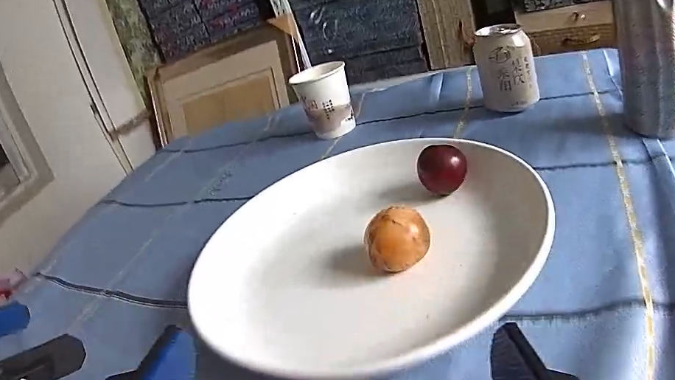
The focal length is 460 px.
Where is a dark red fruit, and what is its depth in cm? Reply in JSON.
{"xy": [441, 169], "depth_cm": 34.0}
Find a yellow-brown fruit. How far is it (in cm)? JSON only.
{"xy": [396, 250], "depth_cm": 28.6}
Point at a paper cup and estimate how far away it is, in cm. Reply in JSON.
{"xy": [326, 99], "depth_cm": 53.5}
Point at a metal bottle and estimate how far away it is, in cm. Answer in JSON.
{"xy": [650, 18], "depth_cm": 28.7}
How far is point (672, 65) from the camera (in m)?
0.296
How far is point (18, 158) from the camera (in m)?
1.233
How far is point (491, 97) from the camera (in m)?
0.468
